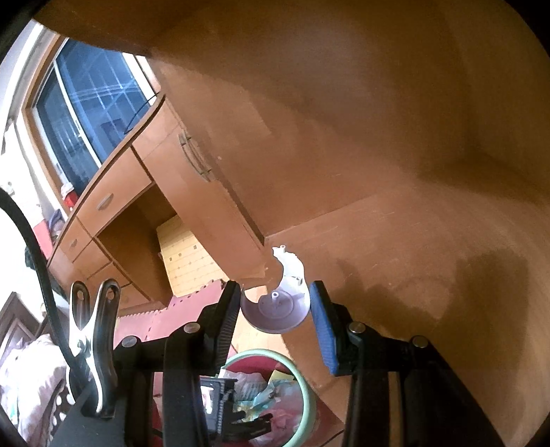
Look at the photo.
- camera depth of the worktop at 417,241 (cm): 17.3
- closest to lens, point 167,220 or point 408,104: point 408,104
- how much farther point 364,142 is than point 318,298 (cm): 13.3
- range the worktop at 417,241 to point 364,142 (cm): 13.4
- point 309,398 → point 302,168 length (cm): 35.4
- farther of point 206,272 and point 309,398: point 206,272
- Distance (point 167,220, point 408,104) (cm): 137.7
